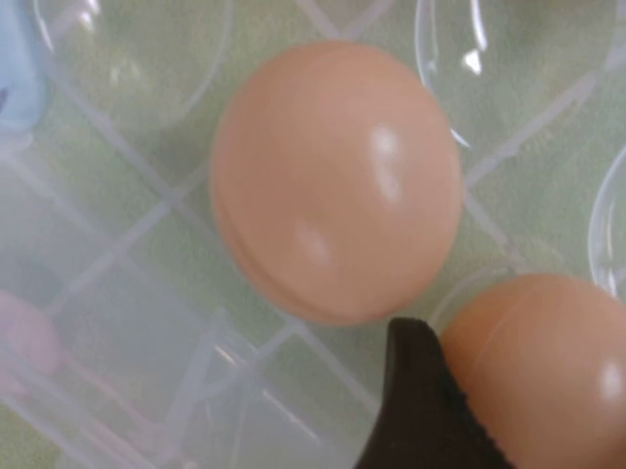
From the viewpoint of this photo, the spot at pixel (163, 180) is 13 cm away.
The spot at pixel (85, 186) has a depth from the camera of 13 cm.
The camera sees the spot at pixel (179, 388) at a depth of 14 cm.
The z-distance from the camera to the spot at pixel (95, 240) is 13 cm.
From the viewpoint of this photo, the spot at pixel (24, 373) is 14 cm away.
